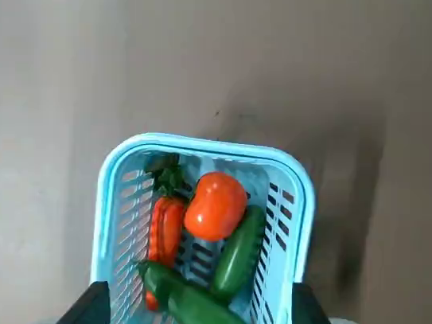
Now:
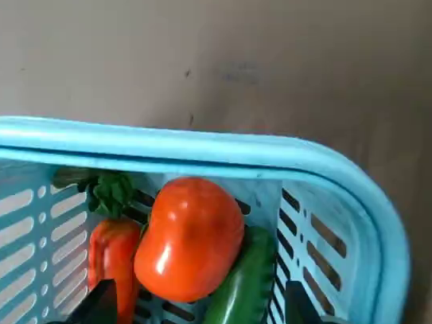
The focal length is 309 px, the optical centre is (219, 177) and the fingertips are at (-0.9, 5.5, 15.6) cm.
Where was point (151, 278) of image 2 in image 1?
[194, 224]
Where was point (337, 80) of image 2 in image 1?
[305, 119]
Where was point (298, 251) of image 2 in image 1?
[276, 213]
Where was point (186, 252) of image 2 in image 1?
[214, 210]
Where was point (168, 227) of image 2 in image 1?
[205, 196]
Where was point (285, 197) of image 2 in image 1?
[271, 186]
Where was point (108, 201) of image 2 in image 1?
[166, 185]
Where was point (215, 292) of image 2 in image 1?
[228, 238]
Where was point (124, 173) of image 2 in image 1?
[179, 168]
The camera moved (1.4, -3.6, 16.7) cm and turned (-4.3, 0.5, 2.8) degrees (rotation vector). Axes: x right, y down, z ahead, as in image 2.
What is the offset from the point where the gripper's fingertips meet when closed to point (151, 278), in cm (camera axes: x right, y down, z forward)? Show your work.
Same point in image 1: (194, 224)
Lens distortion: small
With the camera's turn undone = (194, 224) rotated by (4.3, -0.5, -2.8) degrees = (193, 202)
Shift in y = 202 - 278 = -76 px
Pixels from centre = 202 - 177 = 25 px
Depth = (focal length * move down - pixels from centre * move ahead) / shift = (309 * (-3.6) - 25 * 16.7) / (-76) = (-1112.4 - 417.5) / (-76) = -1529.9 / (-76) = 20.1 cm
Right of the camera = (x - centre x) * depth / focal length = (151 - 219) * 20.1 / 309 = -4.4 cm
Down from the camera = (y - centre y) * depth / focal length = (278 - 177) * 20.1 / 309 = 6.6 cm
Offset = (right, down, depth) - fingertips = (-4.4, 6.6, 20.1) - (-0.9, 5.5, 15.6) = (-3.5, 1.1, 4.5) cm
Between the fingers? no
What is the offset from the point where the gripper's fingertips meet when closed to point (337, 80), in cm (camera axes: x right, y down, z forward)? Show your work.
Same point in image 1: (305, 119)
Lens distortion: small
With the camera's turn undone = (305, 119) rotated by (4.3, -0.5, -2.8) degrees = (300, 91)
Shift in x = 300 - 337 = -37 px
Pixels from centre = 300 - 219 = 81 px
Depth = (focal length * move right - pixels from centre * move ahead) / shift = (309 * 1.4 - 81 * 16.7) / (-37) = (432.6 - 1352.7) / (-37) = -920.1 / (-37) = 24.9 cm
Right of the camera = (x - centre x) * depth / focal length = (337 - 219) * 24.9 / 309 = 9.5 cm
Down from the camera = (y - centre y) * depth / focal length = (80 - 177) * 24.9 / 309 = -7.8 cm
Offset = (right, down, depth) - fingertips = (9.5, -7.8, 24.9) - (-0.9, 5.5, 15.6) = (10.4, -13.3, 9.3) cm
Between the fingers? no
